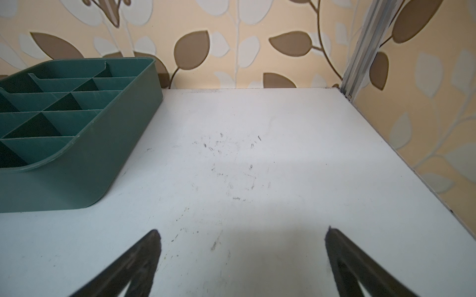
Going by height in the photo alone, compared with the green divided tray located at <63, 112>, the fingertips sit lower.
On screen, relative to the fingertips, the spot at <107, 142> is higher.
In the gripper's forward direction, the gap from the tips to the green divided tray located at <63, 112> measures 18.0 cm.
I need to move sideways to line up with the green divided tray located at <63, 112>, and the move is 26.3 cm to the left.
